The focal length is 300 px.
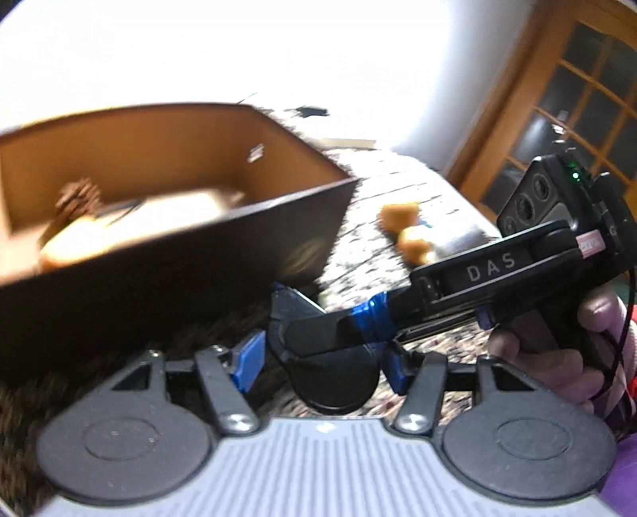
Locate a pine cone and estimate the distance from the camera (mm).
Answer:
(78, 195), 202 mm

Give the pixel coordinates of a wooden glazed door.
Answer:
(577, 100)

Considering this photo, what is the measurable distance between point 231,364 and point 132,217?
249 mm

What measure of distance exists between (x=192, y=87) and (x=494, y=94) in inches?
55.51

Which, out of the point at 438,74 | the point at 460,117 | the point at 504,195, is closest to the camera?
the point at 438,74

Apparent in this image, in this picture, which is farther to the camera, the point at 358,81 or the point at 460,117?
the point at 460,117

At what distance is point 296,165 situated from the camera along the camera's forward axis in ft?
0.928

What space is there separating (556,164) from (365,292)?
21.6cm

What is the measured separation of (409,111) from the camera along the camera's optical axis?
98.6 centimetres

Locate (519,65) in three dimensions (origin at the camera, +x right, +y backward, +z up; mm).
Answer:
(1003, -1039, 1043)

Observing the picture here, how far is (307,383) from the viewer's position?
0.130 meters

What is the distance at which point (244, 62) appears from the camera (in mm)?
542

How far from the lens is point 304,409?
190mm

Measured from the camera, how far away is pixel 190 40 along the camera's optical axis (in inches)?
16.96

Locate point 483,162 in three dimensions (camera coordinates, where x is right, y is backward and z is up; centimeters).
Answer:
(87.4, -143.5, 57.6)

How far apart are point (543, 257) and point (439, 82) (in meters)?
1.166

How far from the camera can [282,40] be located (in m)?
0.548

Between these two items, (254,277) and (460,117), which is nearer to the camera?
(254,277)

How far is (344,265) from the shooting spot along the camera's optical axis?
0.318 m

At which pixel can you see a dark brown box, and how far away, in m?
(159, 278), 0.142 m
